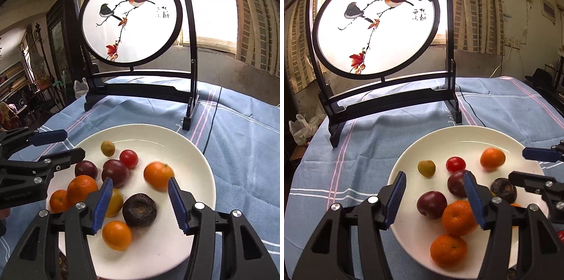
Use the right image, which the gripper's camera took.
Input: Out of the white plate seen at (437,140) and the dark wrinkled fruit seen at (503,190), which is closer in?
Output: dark wrinkled fruit
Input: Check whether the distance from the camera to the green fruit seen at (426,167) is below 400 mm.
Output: Yes.
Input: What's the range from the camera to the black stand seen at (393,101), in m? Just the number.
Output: 0.330
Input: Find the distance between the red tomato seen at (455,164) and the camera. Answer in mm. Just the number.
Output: 195
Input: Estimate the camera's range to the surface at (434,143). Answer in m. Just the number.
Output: 0.241
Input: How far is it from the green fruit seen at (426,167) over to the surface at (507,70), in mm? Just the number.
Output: 1175
